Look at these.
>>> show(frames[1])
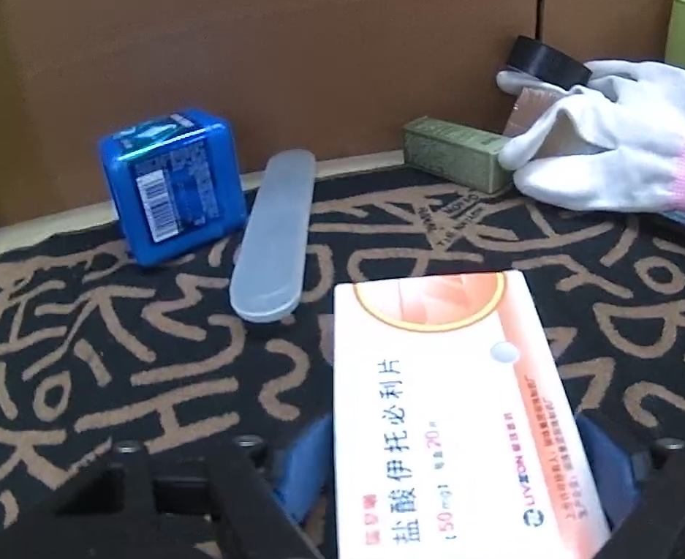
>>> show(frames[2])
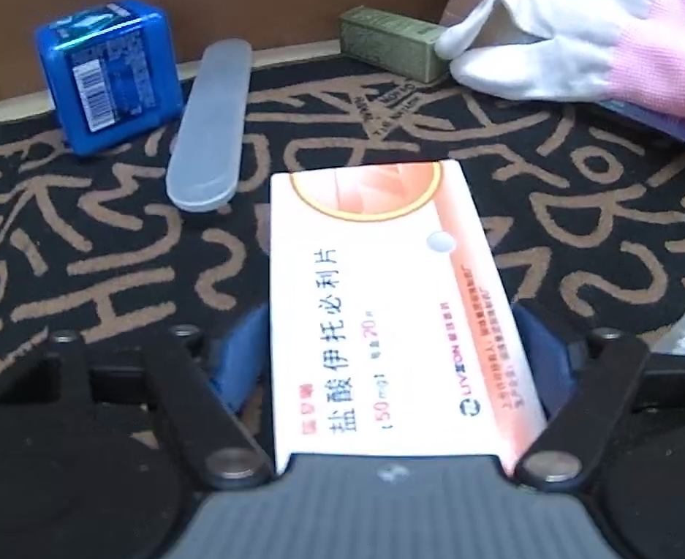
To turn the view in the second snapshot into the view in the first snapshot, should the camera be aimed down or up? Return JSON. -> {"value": "up"}
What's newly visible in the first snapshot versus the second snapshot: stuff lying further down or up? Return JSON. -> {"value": "up"}
